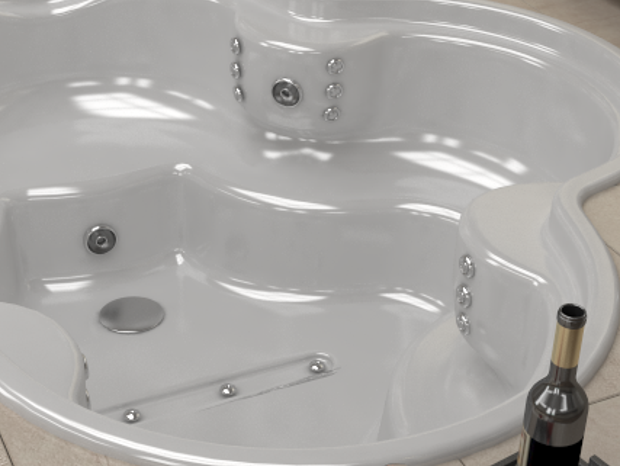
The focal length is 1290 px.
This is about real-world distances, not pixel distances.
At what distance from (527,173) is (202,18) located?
88 cm

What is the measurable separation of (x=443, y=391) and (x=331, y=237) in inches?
28.2

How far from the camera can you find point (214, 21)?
3.16 meters

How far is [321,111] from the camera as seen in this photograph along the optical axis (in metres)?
2.97

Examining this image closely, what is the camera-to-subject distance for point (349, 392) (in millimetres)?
2771

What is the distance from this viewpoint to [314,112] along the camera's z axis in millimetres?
2966

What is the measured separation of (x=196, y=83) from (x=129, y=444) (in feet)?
5.84

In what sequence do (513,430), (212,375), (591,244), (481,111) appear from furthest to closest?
(481,111)
(212,375)
(591,244)
(513,430)

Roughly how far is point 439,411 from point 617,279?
19.7 inches

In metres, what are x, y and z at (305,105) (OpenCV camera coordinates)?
(-0.01, -0.29, 2.95)

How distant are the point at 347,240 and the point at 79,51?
844 mm

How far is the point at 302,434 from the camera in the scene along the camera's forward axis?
2648mm

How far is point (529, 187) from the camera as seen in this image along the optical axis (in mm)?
2351

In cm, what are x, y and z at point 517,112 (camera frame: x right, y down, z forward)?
(48, -28, 297)

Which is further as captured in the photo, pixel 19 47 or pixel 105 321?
pixel 19 47

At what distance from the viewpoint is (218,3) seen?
3128 millimetres

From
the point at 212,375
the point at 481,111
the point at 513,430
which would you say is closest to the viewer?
the point at 513,430

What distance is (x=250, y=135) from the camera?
3.16 m

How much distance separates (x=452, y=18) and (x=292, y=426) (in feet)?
3.38

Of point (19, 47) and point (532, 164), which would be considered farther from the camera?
point (19, 47)

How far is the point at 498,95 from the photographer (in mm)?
2989

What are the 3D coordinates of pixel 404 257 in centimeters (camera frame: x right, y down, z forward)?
(22, 6, 305)

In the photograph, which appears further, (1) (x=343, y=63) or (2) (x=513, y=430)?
(1) (x=343, y=63)
